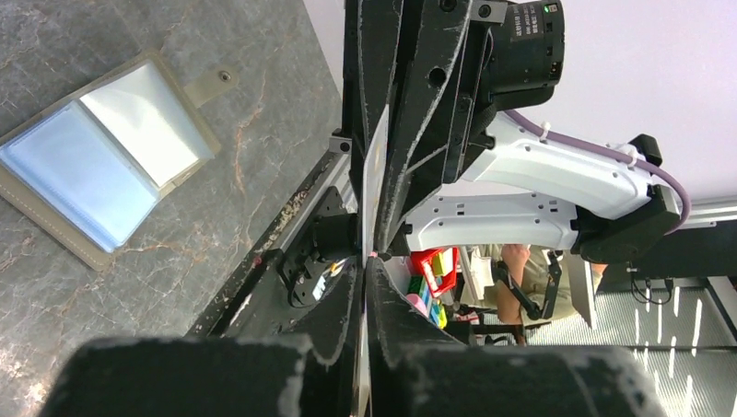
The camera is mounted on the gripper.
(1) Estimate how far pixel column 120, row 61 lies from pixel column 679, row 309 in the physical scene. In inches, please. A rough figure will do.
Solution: 161 inches.
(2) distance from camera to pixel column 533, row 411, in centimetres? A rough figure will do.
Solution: 3 centimetres.
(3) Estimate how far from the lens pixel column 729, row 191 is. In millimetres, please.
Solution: 744 millimetres.
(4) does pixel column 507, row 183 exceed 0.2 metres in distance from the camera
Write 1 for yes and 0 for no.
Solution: 1
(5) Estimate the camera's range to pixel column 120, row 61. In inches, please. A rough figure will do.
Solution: 13 inches.
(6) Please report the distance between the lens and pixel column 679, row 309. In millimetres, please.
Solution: 3201 millimetres.
